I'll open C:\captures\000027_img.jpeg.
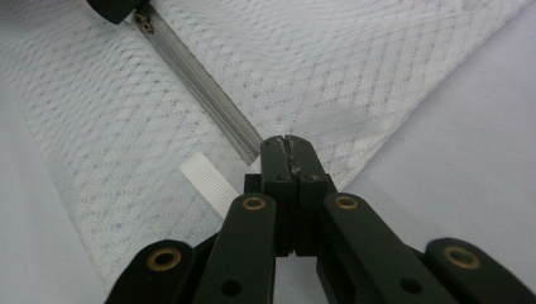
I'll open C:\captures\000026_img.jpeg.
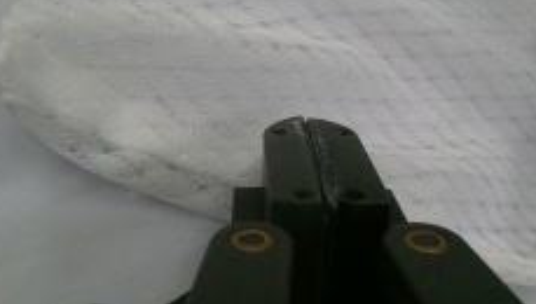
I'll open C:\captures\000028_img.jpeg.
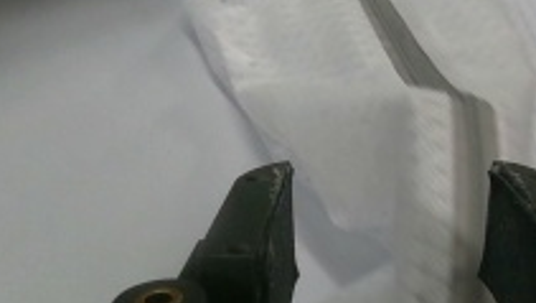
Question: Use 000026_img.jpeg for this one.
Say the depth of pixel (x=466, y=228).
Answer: I'd say 12.1 centimeters.

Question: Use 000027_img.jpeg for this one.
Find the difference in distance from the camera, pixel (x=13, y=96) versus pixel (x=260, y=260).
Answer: 11.1 centimeters behind.

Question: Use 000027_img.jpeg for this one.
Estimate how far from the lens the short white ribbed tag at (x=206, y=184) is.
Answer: Estimated at 9.8 centimeters.

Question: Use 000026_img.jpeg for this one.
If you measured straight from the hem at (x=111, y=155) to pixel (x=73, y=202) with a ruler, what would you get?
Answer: I get 1.2 centimeters.

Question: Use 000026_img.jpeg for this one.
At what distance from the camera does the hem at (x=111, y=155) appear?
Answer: About 10.2 centimeters from the camera.

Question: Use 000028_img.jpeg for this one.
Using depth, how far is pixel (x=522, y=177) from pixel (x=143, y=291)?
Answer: I'd say 6.4 centimeters.

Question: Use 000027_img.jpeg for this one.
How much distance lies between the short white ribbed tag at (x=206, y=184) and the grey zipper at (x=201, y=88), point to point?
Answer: About 5.4 centimeters, straight-line.

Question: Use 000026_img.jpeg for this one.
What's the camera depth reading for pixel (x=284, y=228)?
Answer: It's roughly 8.0 centimeters from the lens.

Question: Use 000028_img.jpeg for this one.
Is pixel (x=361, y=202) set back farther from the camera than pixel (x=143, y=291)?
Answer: yes

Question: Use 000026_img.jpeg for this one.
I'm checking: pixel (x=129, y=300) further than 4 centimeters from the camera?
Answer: yes

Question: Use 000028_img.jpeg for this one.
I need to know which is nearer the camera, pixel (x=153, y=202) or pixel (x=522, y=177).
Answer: Going with pixel (x=522, y=177).

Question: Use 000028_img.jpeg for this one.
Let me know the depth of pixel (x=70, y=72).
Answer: Looks like 32.2 centimeters.

